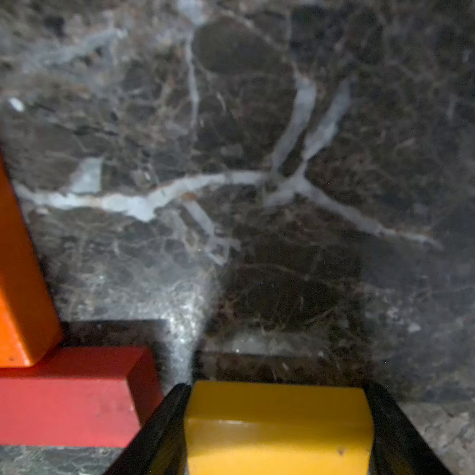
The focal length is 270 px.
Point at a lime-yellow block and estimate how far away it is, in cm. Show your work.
Location: (256, 429)
Edges: (185, 428), (373, 428)
Apparent size = 373 - 185 = 188 px
Actual size ~ 5.9 cm
Distance = focal length * actual size / apparent size = 270 * 5.9 / 188 = 8.5 cm
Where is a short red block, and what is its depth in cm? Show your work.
Location: (84, 399)
Edges: (59, 348), (59, 445)
Apparent size = 445 - 348 = 97 px
Actual size ~ 3.2 cm
Distance = focal length * actual size / apparent size = 270 * 3.2 / 97 = 8.9 cm
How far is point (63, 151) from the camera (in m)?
0.077
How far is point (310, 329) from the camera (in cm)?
9.0
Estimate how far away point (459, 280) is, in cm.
8.1
